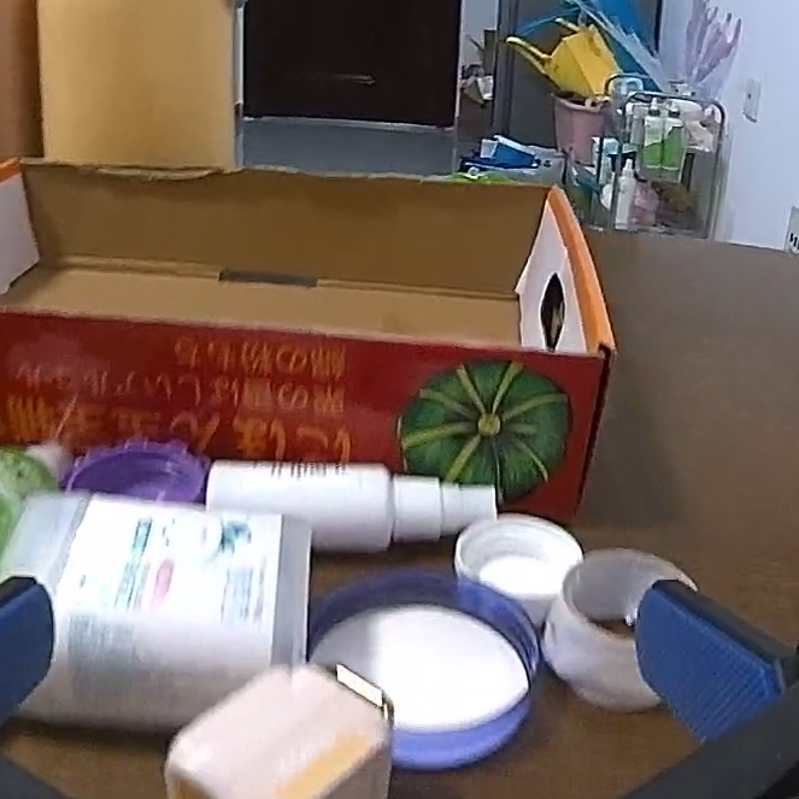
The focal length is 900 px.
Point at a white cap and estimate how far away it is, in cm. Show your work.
Pixel: (429, 507)
Edges: (392, 508), (497, 508)
Apparent size = 497 − 392 = 105 px
Actual size ≈ 3.6 cm
Depth = focal length × actual size ÷ apparent size = 900 × 3.6 ÷ 105 = 30.9 cm
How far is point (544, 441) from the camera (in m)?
0.300
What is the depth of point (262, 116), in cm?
476.4
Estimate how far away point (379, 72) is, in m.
4.555
